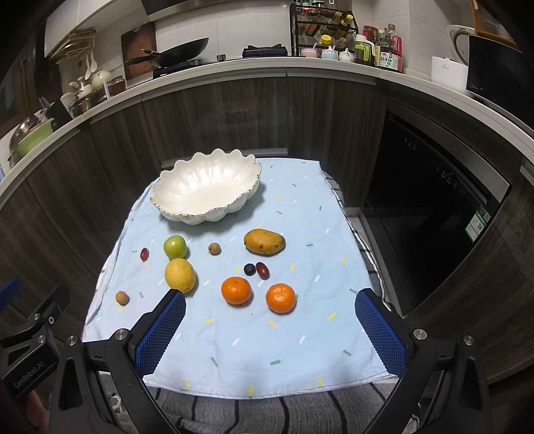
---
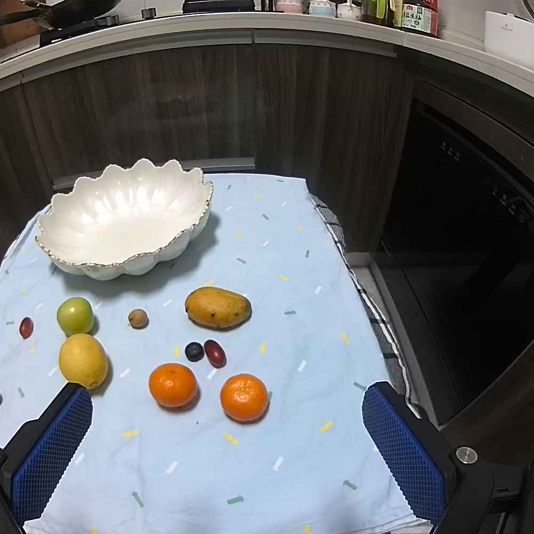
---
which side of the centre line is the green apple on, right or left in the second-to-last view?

left

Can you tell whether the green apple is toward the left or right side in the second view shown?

left

